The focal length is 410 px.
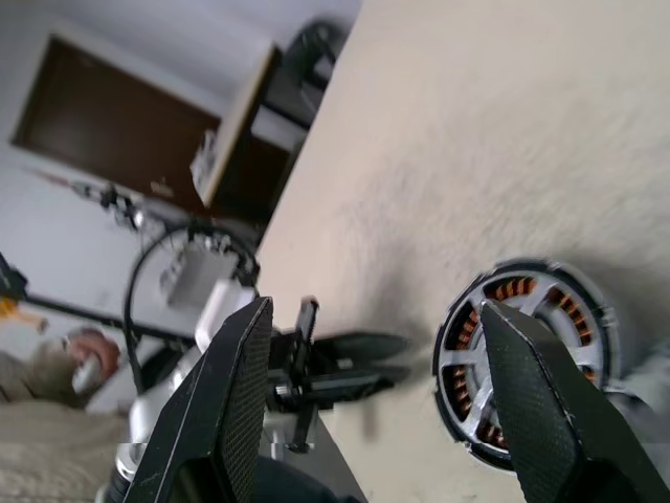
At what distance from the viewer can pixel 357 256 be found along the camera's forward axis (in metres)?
0.38

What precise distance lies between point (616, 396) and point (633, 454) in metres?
0.08

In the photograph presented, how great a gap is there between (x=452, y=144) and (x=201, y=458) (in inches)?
11.66

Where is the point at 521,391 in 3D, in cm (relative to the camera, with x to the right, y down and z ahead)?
(3.8, 2.8, 8.1)

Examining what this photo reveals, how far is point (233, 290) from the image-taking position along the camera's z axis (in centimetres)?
25.7

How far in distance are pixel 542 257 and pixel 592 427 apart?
0.513 feet

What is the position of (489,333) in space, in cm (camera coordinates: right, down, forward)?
(3.9, 2.0, 9.9)

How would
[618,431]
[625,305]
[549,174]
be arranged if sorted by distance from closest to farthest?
[618,431] → [625,305] → [549,174]

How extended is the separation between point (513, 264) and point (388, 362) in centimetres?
12.1

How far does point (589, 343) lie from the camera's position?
14.5cm

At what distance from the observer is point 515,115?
26.0 centimetres

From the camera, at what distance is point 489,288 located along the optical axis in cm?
19.3

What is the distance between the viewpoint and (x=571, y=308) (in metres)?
0.16

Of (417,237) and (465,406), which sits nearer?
(465,406)

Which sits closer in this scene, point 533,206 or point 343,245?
point 533,206

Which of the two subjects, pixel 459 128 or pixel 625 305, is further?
pixel 459 128

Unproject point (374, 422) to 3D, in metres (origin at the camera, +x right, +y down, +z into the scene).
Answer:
(0.030, 0.115, 0.273)

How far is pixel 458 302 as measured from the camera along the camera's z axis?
0.675 feet

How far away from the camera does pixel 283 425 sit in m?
0.28

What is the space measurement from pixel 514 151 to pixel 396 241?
0.374 feet

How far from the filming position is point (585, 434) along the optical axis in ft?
0.21

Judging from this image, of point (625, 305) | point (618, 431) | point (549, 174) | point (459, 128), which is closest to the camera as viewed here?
point (618, 431)
